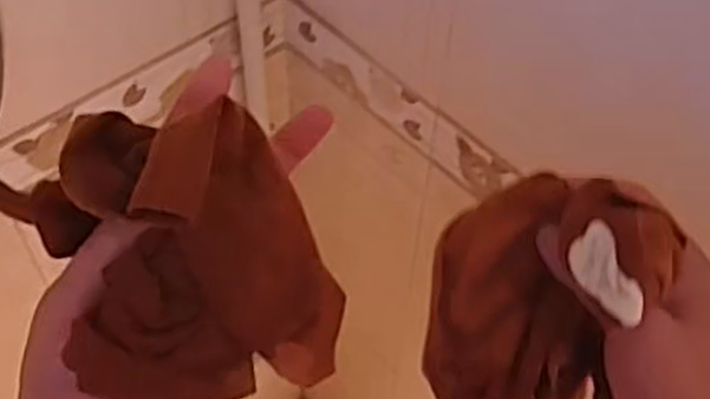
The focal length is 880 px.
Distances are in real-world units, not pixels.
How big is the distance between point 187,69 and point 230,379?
548 millimetres

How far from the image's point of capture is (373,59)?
782 millimetres

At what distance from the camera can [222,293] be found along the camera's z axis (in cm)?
30.0

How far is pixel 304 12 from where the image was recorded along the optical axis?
82.8cm

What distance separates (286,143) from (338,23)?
437mm

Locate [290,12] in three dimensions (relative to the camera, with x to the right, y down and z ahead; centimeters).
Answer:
(-6.1, -17.9, 83.8)

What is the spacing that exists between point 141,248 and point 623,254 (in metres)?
0.177

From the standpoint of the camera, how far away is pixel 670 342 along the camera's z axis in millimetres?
347

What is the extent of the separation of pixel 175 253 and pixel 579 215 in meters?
0.158

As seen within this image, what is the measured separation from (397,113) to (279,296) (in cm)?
51.7

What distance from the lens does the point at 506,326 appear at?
1.186ft

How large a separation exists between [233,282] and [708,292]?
0.657 feet

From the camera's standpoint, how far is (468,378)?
0.364m

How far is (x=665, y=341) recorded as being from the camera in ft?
1.136

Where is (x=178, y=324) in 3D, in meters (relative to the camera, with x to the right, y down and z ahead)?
(-0.060, 0.042, 0.300)

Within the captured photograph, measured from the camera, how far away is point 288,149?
0.380 meters

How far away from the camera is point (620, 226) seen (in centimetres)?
33.3

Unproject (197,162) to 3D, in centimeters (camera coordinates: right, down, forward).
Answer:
(-4.9, -1.2, 27.5)
